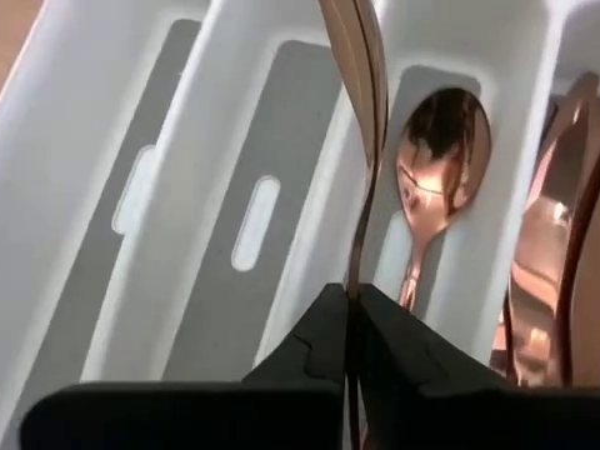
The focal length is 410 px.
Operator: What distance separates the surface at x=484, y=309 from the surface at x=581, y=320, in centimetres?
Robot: 5.1
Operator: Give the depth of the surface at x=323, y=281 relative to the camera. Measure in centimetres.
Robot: 16.2
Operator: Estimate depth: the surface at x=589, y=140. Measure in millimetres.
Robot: 153
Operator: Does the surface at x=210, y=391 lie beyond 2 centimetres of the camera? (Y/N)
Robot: Y
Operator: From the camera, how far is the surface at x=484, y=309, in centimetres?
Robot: 12.2
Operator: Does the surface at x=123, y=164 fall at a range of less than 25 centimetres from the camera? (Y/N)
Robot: Y
